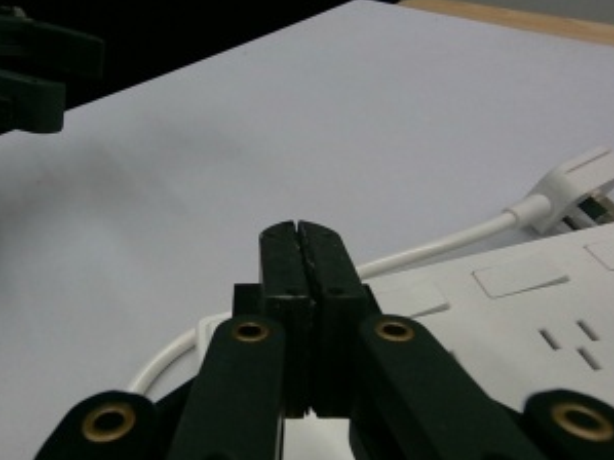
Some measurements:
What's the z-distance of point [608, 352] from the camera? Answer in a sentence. Relative to the camera, point [608, 352] sits at a depth of 14.7cm.
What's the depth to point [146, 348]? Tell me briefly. From the lens, point [146, 348] is about 19.1cm away.
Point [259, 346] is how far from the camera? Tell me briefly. From the lens, point [259, 346] is about 6.7cm away.
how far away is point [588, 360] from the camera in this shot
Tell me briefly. In camera coordinates, point [588, 360] has a depth of 14.5cm.
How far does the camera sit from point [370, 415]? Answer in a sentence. The distance between the camera and point [370, 415] comes out to 7.1cm.
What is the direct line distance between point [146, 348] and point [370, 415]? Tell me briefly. Straight-line distance, point [146, 348] to point [370, 415]: 14.6cm.
